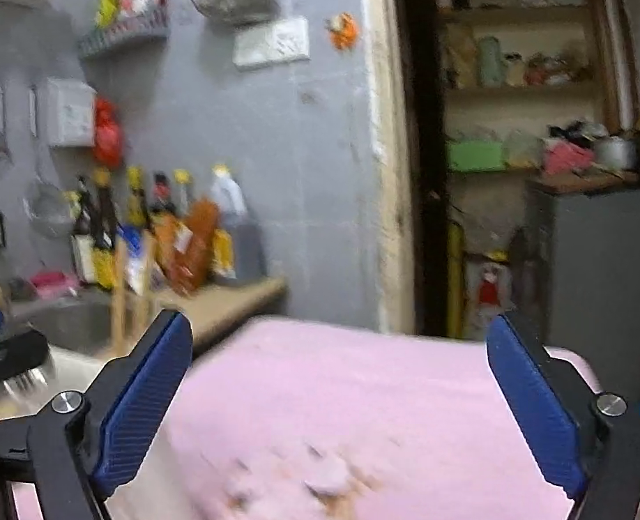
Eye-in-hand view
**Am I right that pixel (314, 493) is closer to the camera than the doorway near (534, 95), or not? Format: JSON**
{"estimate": true}

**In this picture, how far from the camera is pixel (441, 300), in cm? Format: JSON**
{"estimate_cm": 164.4}

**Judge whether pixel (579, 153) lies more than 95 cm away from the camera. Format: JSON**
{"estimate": true}

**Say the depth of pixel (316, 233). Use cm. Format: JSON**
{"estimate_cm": 88.0}

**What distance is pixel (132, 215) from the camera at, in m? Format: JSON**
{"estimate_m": 0.933}

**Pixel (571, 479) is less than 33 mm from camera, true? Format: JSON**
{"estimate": false}

